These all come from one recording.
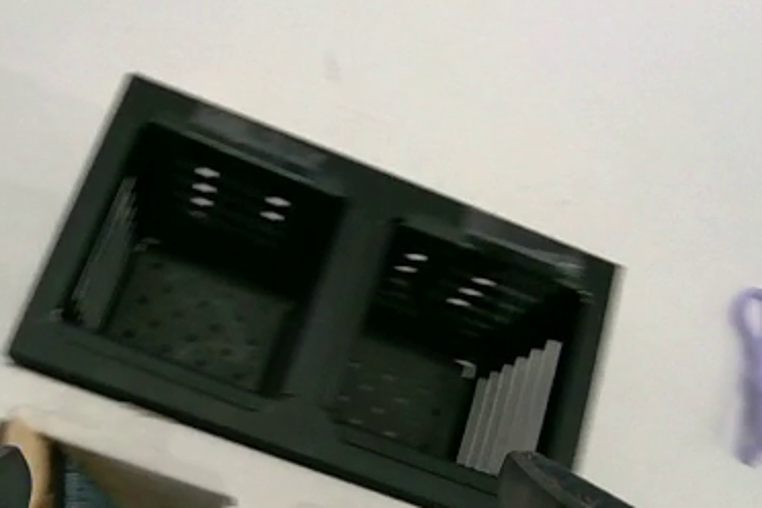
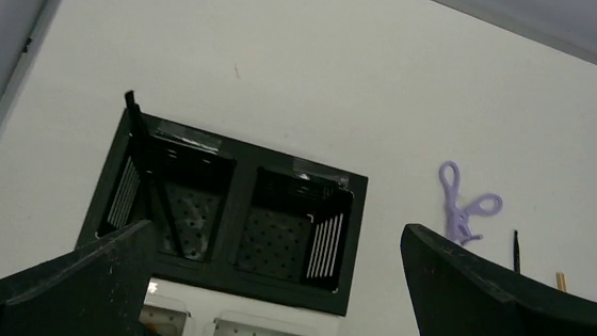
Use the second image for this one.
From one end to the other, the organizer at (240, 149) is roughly 7.2 inches.
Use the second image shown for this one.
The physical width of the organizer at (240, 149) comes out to 4.1 inches.
